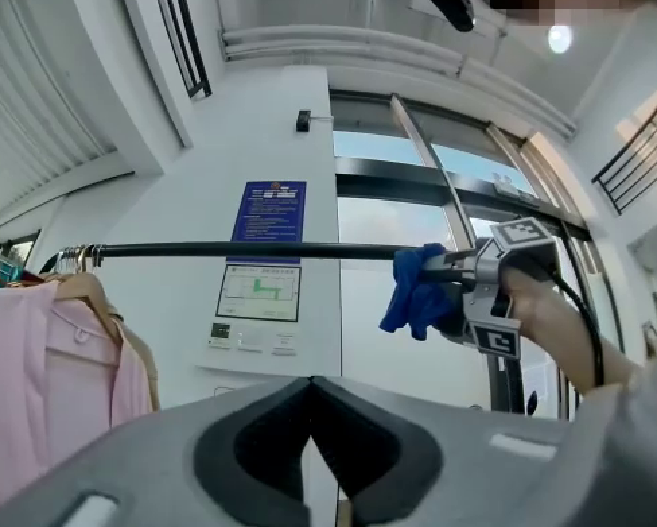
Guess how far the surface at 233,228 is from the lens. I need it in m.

0.816 m

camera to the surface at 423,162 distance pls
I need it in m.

1.716 m

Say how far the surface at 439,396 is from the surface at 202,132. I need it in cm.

223.1 cm

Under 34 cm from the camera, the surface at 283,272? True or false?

False

